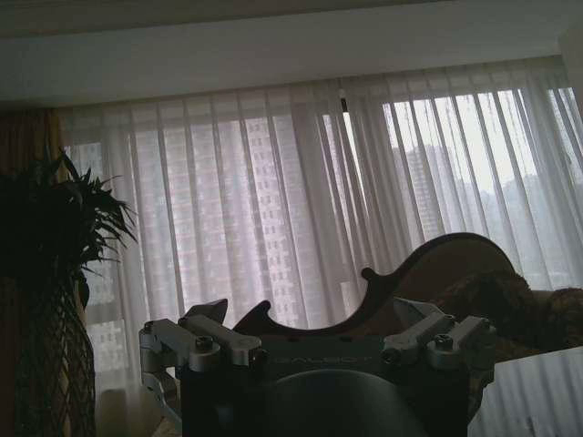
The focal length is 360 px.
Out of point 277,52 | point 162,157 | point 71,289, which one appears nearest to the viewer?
point 71,289

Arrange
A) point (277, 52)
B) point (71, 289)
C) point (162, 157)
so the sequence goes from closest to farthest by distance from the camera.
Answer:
point (71, 289) → point (277, 52) → point (162, 157)

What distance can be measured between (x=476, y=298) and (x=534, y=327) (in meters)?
0.257

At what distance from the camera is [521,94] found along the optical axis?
9.058 ft

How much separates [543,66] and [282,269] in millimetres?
2618

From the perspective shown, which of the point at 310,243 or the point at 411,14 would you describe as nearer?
the point at 411,14

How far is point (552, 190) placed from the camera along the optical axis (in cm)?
264.6

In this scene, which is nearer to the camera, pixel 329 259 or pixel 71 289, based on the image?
pixel 71 289

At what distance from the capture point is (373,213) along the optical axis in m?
2.509

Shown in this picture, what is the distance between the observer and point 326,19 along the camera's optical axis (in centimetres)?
176.2

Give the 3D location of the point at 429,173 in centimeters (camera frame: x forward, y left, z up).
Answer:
(260.6, -100.2, 34.6)

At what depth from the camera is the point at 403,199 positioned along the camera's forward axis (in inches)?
100.61

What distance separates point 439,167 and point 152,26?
2.048 metres

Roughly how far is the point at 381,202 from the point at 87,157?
203.3 centimetres

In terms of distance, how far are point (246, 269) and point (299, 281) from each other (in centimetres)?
35.9

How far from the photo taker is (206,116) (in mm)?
2495

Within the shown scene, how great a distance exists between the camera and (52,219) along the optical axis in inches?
59.50

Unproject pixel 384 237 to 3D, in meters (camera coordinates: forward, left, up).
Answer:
(2.492, -0.644, -0.115)

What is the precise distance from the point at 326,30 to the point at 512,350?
171.0 centimetres

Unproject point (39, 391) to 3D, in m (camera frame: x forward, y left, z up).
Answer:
(1.523, 1.091, -0.742)

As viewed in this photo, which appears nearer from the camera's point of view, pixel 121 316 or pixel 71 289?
pixel 71 289

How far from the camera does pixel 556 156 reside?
8.844 ft

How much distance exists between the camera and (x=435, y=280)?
1.798 metres
